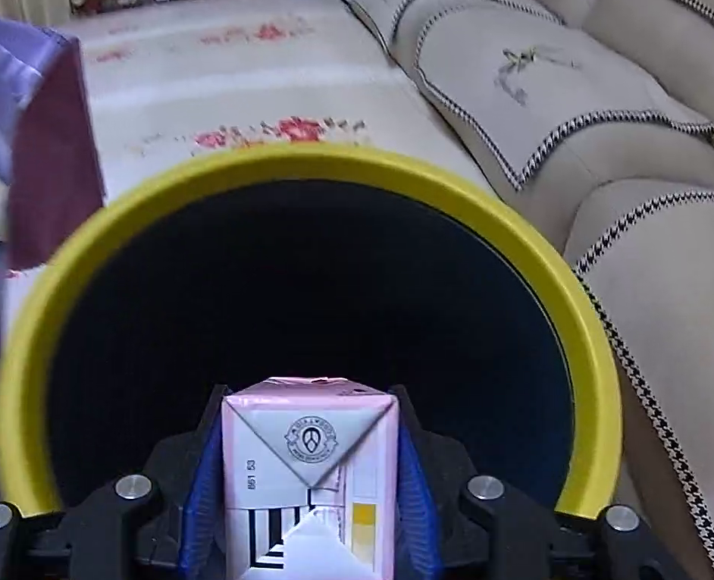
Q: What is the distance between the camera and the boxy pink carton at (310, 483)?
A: approximately 9.2 centimetres
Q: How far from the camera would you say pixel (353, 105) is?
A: approximately 116.4 centimetres
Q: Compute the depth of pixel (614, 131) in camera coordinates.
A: approximately 68.0 centimetres
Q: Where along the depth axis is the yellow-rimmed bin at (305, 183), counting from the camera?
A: approximately 22.5 centimetres
